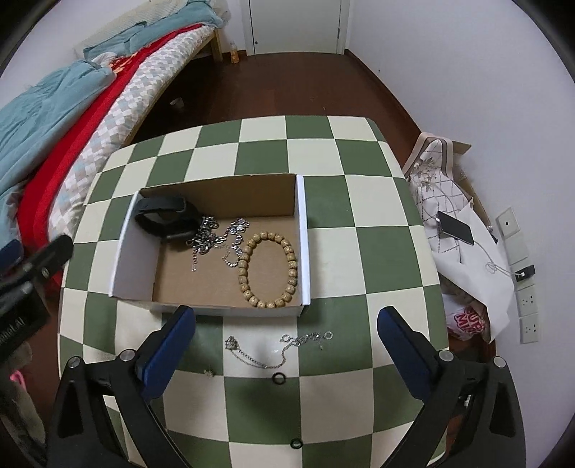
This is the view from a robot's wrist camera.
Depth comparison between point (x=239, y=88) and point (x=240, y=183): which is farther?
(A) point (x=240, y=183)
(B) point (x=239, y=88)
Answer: (B) point (x=239, y=88)
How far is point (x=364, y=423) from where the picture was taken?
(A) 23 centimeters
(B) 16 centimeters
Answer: (B) 16 centimeters
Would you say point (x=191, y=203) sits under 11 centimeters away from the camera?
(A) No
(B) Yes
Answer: (A) No
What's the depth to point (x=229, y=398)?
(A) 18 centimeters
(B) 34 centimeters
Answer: (A) 18 centimeters
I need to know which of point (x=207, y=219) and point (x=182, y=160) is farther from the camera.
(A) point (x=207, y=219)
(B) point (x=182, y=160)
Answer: (B) point (x=182, y=160)
